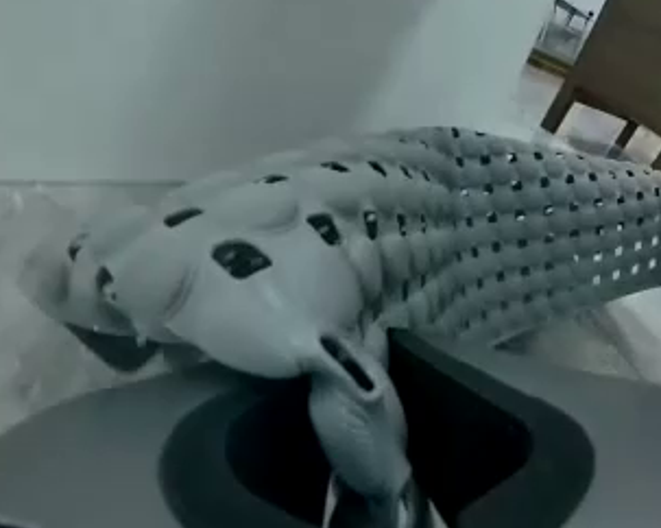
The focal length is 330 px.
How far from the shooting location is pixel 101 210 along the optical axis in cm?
31.1

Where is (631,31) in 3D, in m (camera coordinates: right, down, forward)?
(0.902, -0.634, 0.580)

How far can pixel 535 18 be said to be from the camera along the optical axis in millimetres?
331

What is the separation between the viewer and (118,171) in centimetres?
32.4

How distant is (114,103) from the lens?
0.268 meters

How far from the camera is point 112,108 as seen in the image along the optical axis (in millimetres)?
271

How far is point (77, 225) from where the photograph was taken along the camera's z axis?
29.4cm

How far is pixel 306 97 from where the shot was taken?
1.079ft

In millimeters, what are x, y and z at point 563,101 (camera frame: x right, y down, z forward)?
(802, -518, 869)

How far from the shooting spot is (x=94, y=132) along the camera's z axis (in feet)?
0.926

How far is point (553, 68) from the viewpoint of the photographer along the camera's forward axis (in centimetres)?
304.1
